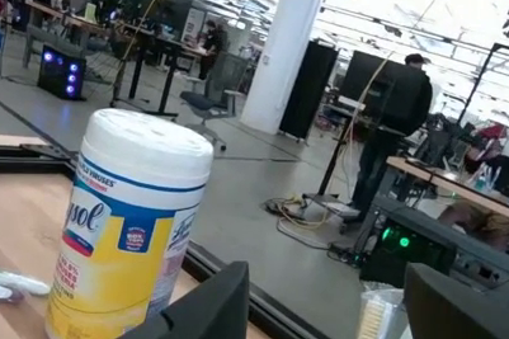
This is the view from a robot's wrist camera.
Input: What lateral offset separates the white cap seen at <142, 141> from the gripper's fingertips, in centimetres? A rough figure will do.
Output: left 12 centimetres
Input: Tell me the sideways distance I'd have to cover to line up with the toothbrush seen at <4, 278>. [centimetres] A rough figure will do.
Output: left 30 centimetres
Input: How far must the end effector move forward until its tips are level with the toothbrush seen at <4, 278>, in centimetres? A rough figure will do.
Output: roughly 27 centimetres
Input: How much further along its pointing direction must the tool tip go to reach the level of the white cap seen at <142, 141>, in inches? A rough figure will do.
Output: roughly 8 inches
